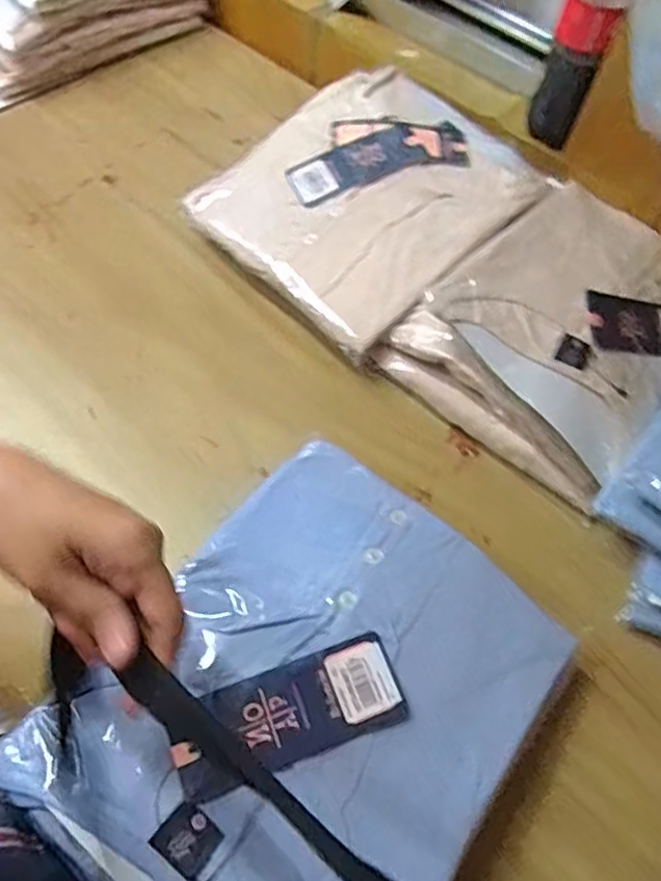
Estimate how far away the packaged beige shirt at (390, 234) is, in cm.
56.8
